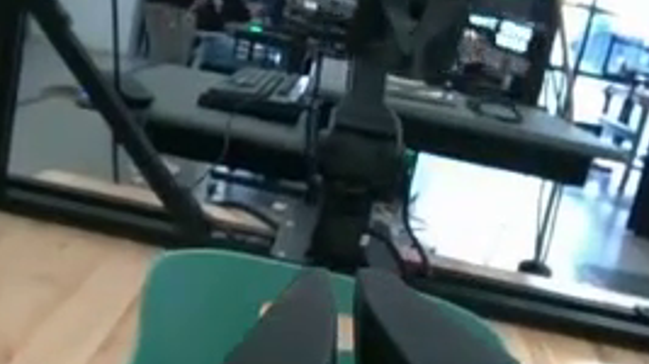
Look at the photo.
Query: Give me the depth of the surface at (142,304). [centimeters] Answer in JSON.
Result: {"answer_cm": 39.5}
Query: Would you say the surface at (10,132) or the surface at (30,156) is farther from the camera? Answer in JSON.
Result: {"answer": "surface at (30,156)"}
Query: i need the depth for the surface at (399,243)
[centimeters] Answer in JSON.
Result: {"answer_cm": 81.5}
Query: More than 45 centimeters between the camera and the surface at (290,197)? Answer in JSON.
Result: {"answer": true}
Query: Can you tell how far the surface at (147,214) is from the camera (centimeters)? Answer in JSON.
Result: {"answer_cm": 79.4}
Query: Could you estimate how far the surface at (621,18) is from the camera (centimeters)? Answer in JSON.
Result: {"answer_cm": 509.7}
